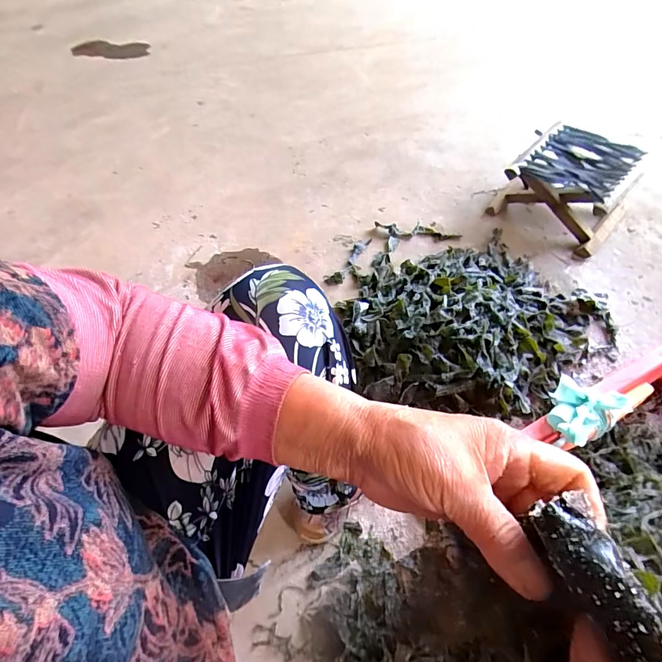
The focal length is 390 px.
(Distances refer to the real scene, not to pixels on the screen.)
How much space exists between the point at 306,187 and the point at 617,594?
1.035 metres

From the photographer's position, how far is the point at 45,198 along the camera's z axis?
1.117m

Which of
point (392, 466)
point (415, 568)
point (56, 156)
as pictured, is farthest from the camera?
point (56, 156)

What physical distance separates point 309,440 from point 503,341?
547mm

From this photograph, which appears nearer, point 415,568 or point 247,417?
point 247,417

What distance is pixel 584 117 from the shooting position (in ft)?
4.732

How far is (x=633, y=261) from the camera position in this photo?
2.906 feet

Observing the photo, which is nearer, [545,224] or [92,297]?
[92,297]

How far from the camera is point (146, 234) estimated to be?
1.001 m

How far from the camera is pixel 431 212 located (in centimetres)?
99.7

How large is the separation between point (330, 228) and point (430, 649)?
2.759 ft

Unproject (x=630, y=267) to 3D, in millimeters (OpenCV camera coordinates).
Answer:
(668, -142, 874)

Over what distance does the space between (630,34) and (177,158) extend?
4.824 feet

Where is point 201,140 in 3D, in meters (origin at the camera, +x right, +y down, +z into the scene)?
(-0.418, -0.616, 1.230)

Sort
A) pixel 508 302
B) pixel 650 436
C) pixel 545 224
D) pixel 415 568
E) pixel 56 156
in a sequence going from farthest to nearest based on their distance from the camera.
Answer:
pixel 56 156 > pixel 545 224 > pixel 508 302 > pixel 415 568 > pixel 650 436

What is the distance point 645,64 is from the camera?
4.311 feet

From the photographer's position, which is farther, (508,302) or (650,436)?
(508,302)

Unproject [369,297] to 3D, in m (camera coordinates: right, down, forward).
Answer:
(0.080, -0.071, 0.806)

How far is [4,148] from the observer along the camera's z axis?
129.3cm

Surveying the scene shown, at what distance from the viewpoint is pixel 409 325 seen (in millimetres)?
674

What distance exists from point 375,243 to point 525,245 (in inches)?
13.78

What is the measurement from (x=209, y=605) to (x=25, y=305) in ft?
0.744

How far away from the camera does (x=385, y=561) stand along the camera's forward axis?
21.86 inches
